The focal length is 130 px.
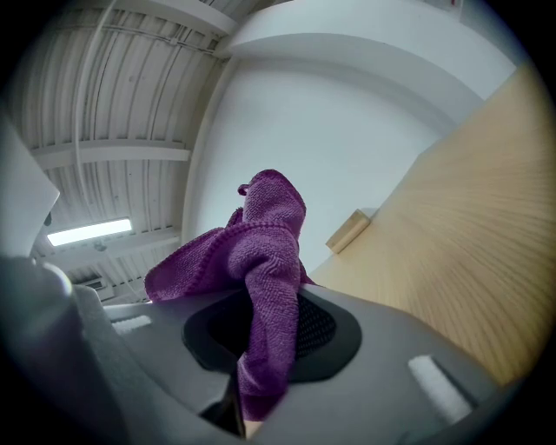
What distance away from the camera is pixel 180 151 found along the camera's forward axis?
120.0 cm

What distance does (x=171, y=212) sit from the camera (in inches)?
63.86

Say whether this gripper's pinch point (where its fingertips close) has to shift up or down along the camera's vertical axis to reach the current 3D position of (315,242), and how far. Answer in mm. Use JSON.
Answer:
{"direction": "down", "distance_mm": 87}

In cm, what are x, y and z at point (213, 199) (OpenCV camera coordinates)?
(-59.6, -17.7, 116.4)

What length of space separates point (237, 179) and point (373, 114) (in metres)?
0.959

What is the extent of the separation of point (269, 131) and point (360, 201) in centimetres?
69.3

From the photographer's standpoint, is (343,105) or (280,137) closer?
(343,105)

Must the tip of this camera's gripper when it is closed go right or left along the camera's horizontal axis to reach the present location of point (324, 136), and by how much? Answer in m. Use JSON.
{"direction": "right", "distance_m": 0.264}

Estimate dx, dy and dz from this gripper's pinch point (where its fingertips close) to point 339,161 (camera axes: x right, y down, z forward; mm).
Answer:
(330, -350, 514)

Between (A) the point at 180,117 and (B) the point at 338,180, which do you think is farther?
(A) the point at 180,117

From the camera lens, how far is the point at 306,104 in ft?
2.061

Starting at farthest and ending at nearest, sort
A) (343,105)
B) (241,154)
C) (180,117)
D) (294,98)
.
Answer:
1. (180,117)
2. (241,154)
3. (294,98)
4. (343,105)

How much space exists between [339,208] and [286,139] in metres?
0.513

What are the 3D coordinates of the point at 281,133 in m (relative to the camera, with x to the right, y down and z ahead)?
(0.025, -0.531, 0.745)

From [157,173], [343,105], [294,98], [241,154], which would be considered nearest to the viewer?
[343,105]

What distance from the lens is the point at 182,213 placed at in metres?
1.573

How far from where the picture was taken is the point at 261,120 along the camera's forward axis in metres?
0.789

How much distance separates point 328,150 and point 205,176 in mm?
1113

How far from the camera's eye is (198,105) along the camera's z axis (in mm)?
995

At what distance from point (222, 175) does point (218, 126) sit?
0.462 metres

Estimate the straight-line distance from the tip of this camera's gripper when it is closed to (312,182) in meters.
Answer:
0.690

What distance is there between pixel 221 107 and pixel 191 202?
3.447ft

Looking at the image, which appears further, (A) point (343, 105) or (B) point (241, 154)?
(B) point (241, 154)

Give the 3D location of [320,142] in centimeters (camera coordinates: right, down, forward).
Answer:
(23.5, -41.2, 64.8)

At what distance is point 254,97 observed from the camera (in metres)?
0.775

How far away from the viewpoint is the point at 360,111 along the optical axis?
0.502 m

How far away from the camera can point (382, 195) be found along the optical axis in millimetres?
544
